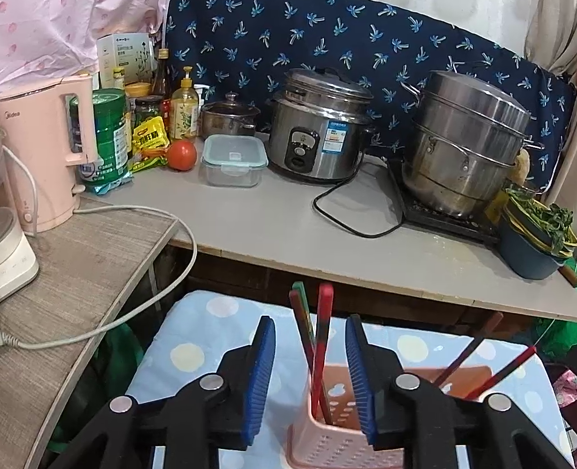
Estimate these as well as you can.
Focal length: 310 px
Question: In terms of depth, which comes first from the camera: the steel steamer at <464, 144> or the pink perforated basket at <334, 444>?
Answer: pink perforated basket

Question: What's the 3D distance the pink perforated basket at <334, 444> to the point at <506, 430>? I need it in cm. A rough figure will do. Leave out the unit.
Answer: 21

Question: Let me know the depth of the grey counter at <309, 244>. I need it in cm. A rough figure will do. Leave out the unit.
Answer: 56

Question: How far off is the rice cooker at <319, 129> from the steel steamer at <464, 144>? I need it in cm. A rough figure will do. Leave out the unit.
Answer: 33

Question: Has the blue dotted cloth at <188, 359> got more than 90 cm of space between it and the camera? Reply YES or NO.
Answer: NO

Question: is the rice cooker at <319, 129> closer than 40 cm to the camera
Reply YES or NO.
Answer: NO

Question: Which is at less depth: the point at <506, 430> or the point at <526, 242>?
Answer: point at <506, 430>

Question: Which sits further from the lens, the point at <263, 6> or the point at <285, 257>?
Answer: point at <263, 6>

